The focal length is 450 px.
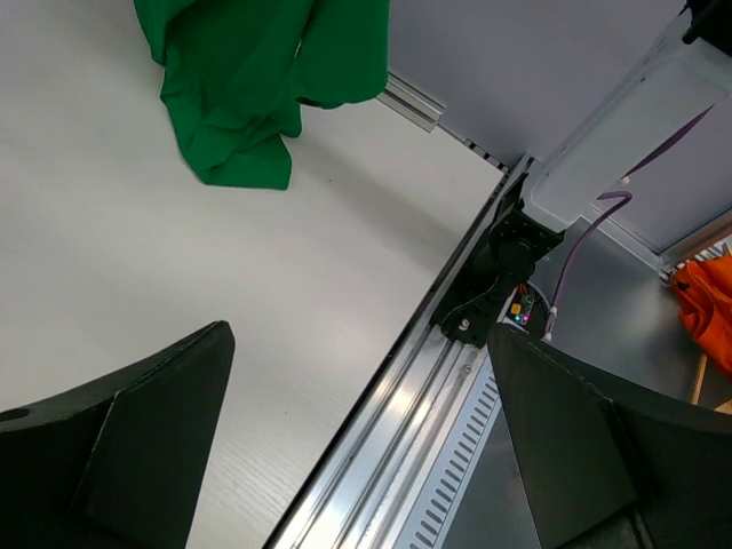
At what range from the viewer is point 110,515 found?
79 mm

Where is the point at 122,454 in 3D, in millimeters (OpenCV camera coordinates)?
(-46, 33, 83)

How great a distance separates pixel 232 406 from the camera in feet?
1.339

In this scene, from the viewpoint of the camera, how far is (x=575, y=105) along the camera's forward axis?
2.199 feet

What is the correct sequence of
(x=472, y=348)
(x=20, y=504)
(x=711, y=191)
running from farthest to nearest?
(x=711, y=191)
(x=472, y=348)
(x=20, y=504)

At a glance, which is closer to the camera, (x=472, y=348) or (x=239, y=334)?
(x=239, y=334)

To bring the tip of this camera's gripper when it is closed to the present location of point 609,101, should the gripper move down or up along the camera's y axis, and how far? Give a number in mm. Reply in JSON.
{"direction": "up", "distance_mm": 165}

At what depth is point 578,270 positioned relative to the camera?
66.3 centimetres

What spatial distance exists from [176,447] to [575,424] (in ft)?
0.296

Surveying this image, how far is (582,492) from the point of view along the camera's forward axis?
8.9cm

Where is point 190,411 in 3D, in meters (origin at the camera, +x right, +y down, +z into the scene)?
(-0.045, 0.034, 0.114)

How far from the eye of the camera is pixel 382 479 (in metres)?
0.417

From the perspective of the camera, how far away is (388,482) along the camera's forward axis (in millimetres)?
418

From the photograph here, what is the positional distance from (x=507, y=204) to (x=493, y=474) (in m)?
0.283

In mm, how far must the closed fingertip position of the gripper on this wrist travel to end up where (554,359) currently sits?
63

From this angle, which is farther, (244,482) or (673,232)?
(673,232)

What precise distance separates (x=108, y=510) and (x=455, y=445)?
0.424m

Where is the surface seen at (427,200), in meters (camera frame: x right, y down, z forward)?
(0.085, -0.111, 0.635)

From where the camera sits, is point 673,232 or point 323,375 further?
point 673,232

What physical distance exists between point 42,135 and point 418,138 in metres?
0.492

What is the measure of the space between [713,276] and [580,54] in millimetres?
420

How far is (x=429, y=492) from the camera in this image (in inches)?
16.75

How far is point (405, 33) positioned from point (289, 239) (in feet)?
1.407

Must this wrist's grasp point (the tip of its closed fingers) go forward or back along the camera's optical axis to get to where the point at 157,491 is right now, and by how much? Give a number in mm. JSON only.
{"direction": "back", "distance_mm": 53}

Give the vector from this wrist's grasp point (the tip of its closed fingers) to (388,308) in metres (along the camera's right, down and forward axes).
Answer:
(0.026, 0.015, 0.370)

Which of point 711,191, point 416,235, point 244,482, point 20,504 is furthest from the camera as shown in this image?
point 711,191

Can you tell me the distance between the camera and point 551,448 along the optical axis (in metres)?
0.103
